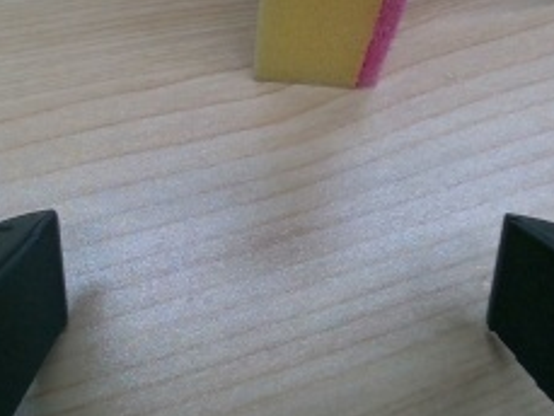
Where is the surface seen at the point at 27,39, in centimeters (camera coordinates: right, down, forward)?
(-6.6, -4.4, 13.3)

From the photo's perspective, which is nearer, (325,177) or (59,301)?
(59,301)

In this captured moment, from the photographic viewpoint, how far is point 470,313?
0.359ft

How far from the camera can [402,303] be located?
10.9cm

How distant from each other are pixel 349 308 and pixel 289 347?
1.5 cm

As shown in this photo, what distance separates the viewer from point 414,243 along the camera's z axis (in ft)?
0.380

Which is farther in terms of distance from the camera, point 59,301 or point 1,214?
point 1,214

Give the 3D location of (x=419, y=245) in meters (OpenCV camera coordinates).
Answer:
(0.030, 0.008, 0.115)

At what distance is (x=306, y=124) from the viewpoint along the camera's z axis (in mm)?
128

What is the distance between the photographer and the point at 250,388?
0.321 ft

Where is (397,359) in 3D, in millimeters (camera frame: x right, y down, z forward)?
(23, 29, 103)

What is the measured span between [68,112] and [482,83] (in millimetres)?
104

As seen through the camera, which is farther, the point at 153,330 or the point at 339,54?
the point at 339,54

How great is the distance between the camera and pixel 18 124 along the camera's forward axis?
0.120 metres

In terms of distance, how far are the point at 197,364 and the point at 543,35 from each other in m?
0.127

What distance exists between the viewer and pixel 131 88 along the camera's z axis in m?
0.128

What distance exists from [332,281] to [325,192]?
0.069 feet

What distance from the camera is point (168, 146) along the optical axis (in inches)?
4.76

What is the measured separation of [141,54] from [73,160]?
0.116 ft

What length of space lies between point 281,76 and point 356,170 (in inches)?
1.21

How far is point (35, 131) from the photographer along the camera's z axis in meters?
0.119
